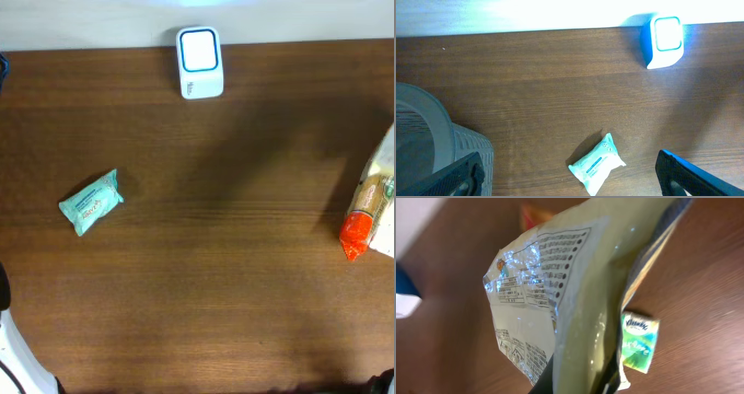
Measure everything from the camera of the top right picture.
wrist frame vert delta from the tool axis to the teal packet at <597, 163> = down 9.8 inches
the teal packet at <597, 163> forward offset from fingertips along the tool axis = 9.3 inches
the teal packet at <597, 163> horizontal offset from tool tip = right 2.5 inches
